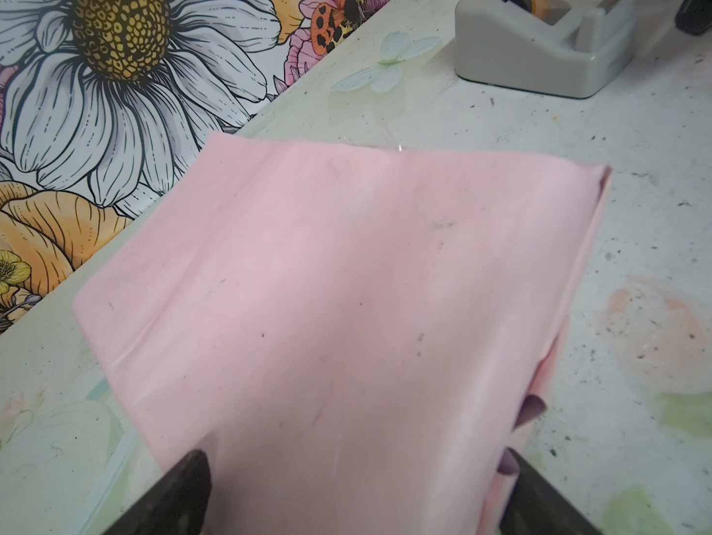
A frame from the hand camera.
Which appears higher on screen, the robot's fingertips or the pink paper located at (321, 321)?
The pink paper located at (321, 321)

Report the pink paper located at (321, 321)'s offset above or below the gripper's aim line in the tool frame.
Up: 2.8 cm

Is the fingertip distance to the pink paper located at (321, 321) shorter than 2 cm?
No

